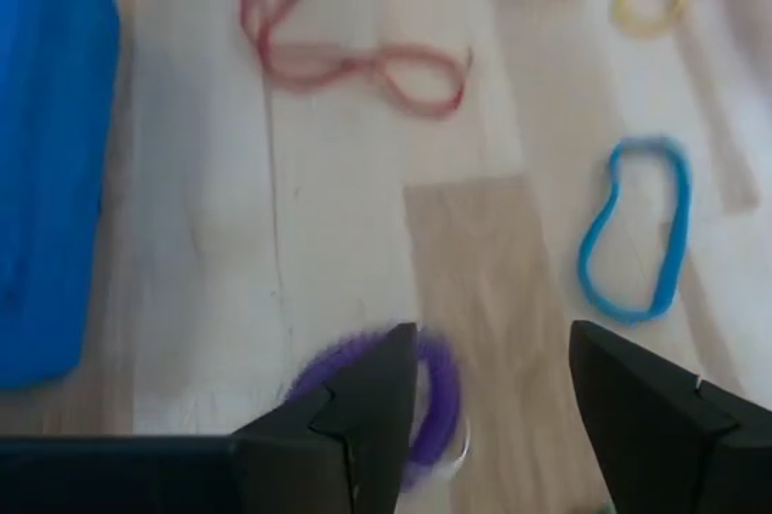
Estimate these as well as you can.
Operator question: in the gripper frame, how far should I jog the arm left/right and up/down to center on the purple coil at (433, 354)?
1.8 cm to the left, 2.0 cm down

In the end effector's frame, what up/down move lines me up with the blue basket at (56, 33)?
7.0 cm up

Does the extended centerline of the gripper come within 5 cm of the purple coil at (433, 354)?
yes

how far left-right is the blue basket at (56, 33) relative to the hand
11.5 cm to the left

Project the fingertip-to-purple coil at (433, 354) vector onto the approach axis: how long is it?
about 2.8 cm

